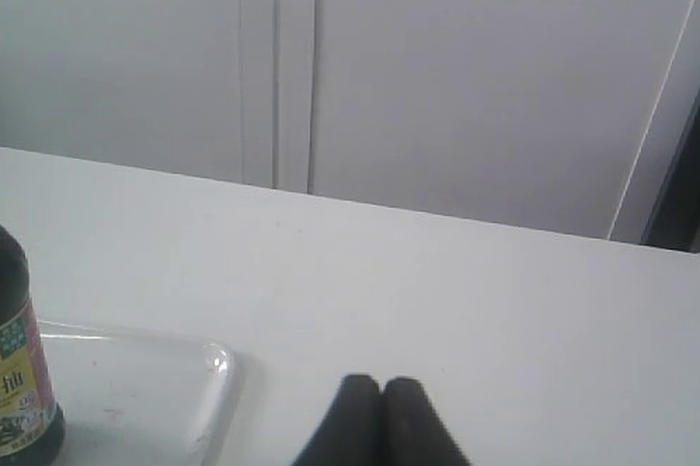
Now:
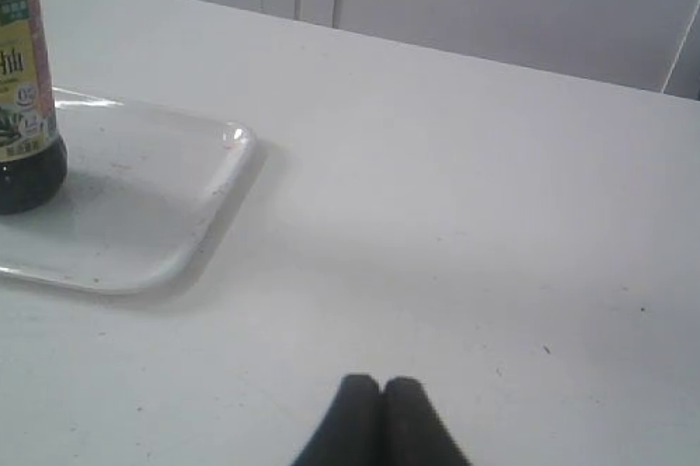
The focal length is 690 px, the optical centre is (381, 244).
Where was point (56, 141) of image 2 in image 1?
[55, 417]
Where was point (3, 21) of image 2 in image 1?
[4, 356]
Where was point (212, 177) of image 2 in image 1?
[197, 412]
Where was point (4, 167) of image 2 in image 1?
[10, 457]
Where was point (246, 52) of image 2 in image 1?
[223, 238]
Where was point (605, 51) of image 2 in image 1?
[563, 163]
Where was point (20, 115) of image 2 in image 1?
[22, 417]
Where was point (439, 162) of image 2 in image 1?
[405, 361]
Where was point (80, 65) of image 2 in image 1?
[70, 278]
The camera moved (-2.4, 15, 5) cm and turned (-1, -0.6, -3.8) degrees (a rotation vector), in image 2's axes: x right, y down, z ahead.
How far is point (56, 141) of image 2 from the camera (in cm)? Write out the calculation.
Match in image 1: (55, 417)
Lens distortion: small
Without the rotation = (55, 417) rotated by (1, 0.6, 3.8) degrees = (55, 382)
Shift in y = 382 - 141 = 241 px
Pixels from centre = 382 - 244 = 138 px
Depth = (focal length * move down - pixels from centre * move ahead) / shift = (690 * 15 - 138 * 5) / 241 = (10350 - 690) / 241 = 9660 / 241 = 40.1 cm
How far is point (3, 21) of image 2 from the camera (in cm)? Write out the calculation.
Match in image 1: (4, 356)
Lens distortion: small
Without the rotation = (4, 356) rotated by (1, 0.6, 3.8) degrees = (8, 318)
Shift in y = 318 - 21 = 297 px
Pixels from centre = 318 - 244 = 74 px
Depth = (focal length * move down - pixels from centre * move ahead) / shift = (690 * 15 - 74 * 5) / 297 = (10350 - 370) / 297 = 9980 / 297 = 33.6 cm
